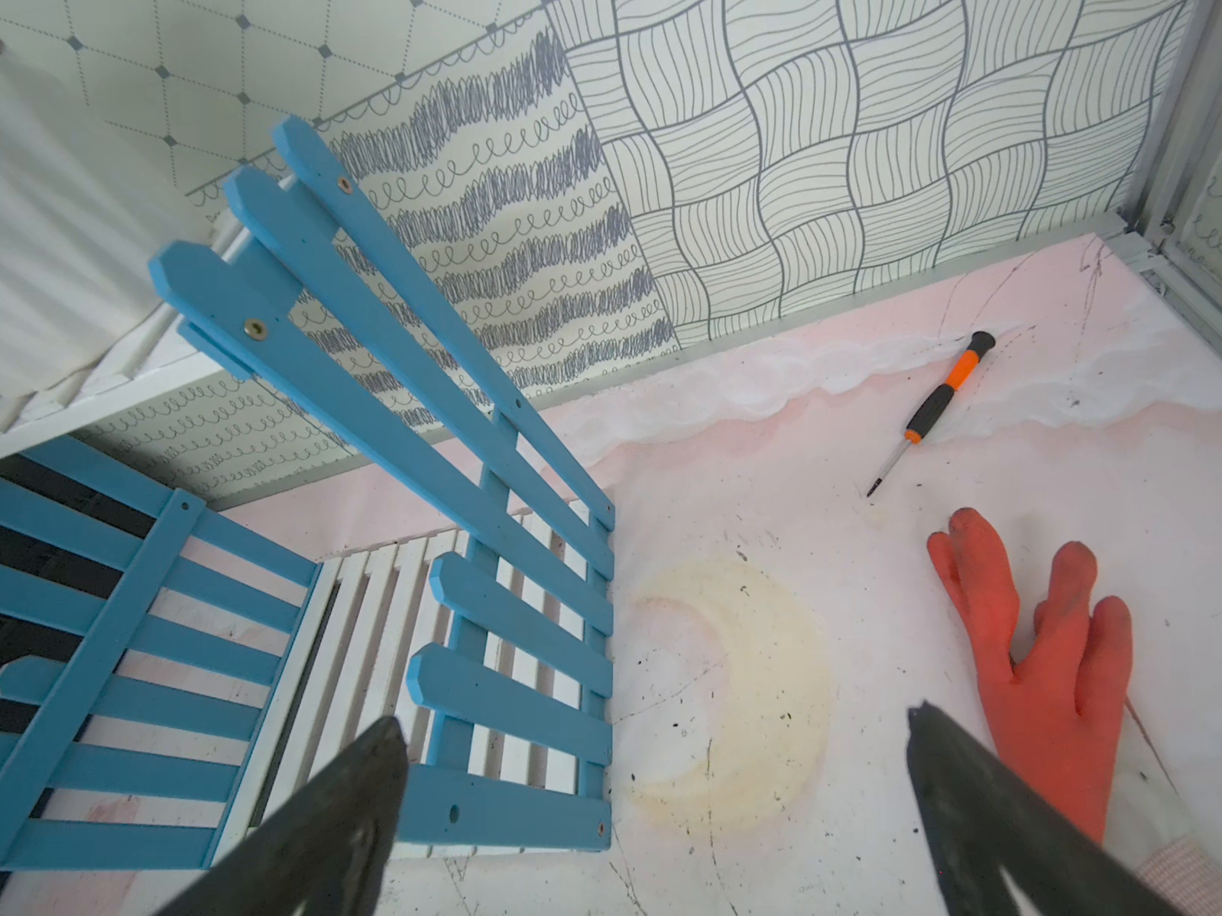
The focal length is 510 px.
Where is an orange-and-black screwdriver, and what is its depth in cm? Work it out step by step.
Position in the image: (980, 344)
Opposite edges: (866, 495), (988, 333)
Size in the image = √((988 - 866)² + (495 - 333)²) = 203 px
True size ≈ 14.4 cm
Distance from the camera = focal length × true size / size in the image = 510 × 14.4 / 203 = 36.2 cm
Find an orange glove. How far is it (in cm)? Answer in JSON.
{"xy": [1051, 697], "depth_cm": 23.3}
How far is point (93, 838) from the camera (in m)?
0.302
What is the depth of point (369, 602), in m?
0.422
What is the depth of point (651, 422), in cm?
45.2
